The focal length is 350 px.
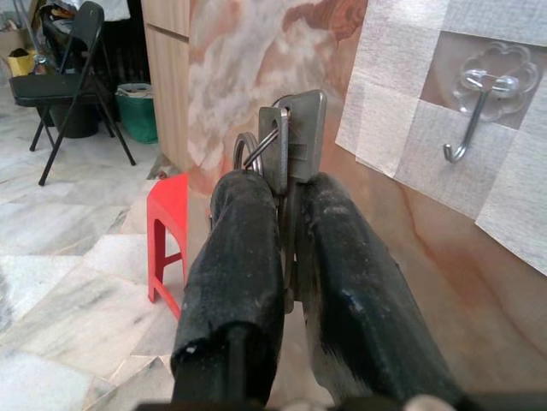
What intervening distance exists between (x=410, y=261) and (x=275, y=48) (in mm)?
148

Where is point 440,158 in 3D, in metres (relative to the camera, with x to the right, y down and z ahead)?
(0.074, -0.017, 0.150)

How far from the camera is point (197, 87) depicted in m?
0.300

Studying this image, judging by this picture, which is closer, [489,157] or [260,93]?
[489,157]

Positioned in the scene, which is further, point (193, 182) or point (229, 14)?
point (193, 182)

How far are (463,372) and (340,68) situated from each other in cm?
16.2

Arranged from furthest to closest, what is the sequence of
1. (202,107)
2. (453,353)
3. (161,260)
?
(161,260) → (202,107) → (453,353)

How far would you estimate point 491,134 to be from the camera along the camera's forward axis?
0.434 feet

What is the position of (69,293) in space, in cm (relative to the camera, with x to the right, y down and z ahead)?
(-65.5, 30.8, 112.9)

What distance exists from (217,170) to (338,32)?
162 mm

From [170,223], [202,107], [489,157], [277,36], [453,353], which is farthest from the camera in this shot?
[170,223]

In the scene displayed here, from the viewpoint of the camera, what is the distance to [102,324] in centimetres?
103.8

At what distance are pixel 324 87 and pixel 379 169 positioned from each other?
0.183 ft

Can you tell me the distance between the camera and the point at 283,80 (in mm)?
216

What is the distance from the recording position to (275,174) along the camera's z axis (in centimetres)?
9.1

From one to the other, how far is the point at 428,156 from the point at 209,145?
0.645ft

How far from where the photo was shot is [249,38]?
232 mm

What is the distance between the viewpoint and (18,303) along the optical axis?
107.9cm

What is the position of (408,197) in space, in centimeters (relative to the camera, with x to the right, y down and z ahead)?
(6.7, -0.1, 16.6)

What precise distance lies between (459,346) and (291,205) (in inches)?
5.15

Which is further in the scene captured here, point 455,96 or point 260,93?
point 260,93

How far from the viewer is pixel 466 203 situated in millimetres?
145

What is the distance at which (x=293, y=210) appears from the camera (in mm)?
90
